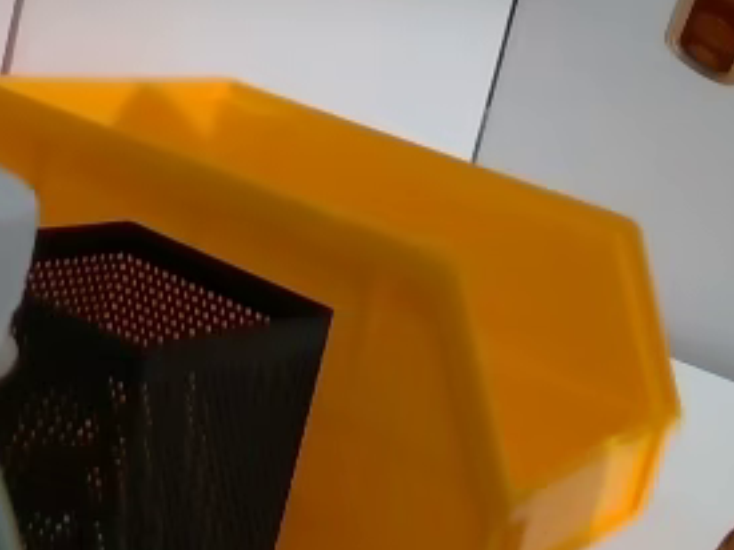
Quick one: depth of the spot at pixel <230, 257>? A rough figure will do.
48 cm
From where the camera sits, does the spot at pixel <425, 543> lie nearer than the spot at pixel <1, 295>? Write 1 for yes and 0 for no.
0
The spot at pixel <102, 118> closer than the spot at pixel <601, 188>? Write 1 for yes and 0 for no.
1
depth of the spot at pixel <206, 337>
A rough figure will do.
37 cm
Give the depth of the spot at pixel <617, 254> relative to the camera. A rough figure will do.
55 cm
